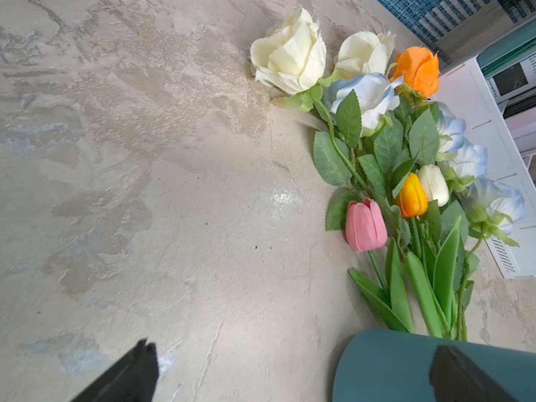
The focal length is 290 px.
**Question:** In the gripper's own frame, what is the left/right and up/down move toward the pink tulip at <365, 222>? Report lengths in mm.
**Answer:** Right: 59 millimeters / down: 49 millimeters

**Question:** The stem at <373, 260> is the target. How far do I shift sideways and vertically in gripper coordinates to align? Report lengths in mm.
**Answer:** Right: 70 millimeters / down: 86 millimeters

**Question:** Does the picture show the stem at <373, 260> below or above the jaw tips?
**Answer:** Above

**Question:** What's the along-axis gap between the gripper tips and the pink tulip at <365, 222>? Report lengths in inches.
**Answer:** 6.2 inches

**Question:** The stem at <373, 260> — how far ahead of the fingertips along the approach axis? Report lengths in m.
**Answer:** 0.153 meters

